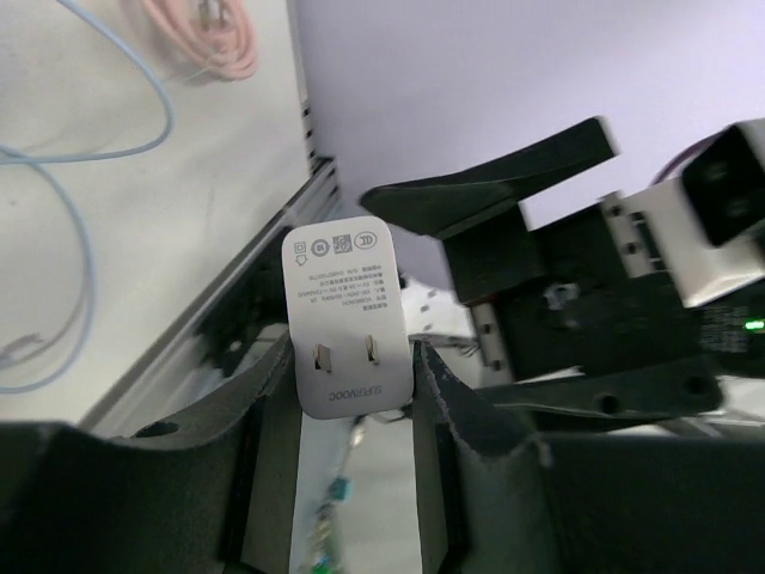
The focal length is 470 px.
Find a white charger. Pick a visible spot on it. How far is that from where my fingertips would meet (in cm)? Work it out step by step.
Where the fingertips would meet: pixel (362, 345), depth ≈ 14.9 cm
White charger: pixel (341, 275), depth ≈ 13.1 cm
Forward = object depth − fingertip depth = 13.1 − 14.9 = -1.8 cm
Right of the fingertips ≈ -0.5 cm
Down from the fingertips ≈ -2.2 cm
Total distance = √(forward² + right² + down²) = √((-1.8)² + (-0.5)² + (-2.2)²) = 2.9 cm
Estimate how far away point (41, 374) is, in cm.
26.7
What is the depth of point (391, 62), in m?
0.61
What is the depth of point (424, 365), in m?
0.12
